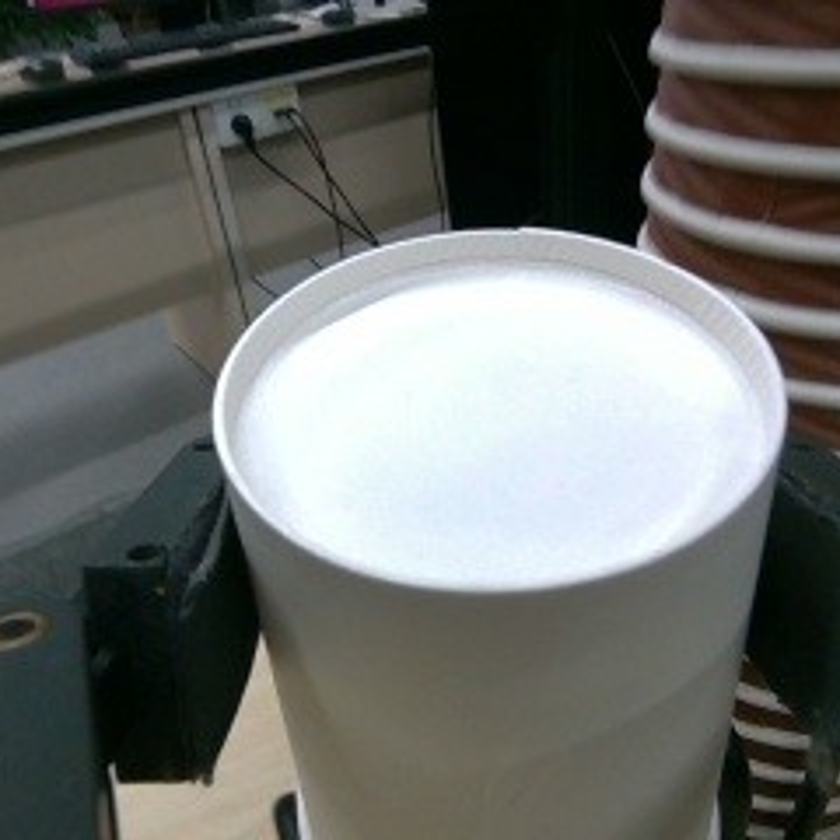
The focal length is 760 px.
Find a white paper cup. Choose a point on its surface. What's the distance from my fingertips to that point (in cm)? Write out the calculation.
Where the fingertips would meet: pixel (498, 471), depth ≈ 11.4 cm
White paper cup: pixel (498, 526), depth ≈ 6.8 cm
Ahead = object depth − fingertip depth = 6.8 − 11.4 = -4.6 cm
Right of the fingertips ≈ -0.4 cm
Down from the fingertips ≈ 0.2 cm
Total distance = √(ahead² + right² + down²) = √((-4.6)² + (-0.4)² + 0.2²) = 4.6 cm
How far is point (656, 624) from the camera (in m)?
0.07
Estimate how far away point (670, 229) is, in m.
0.15
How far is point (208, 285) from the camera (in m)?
1.47
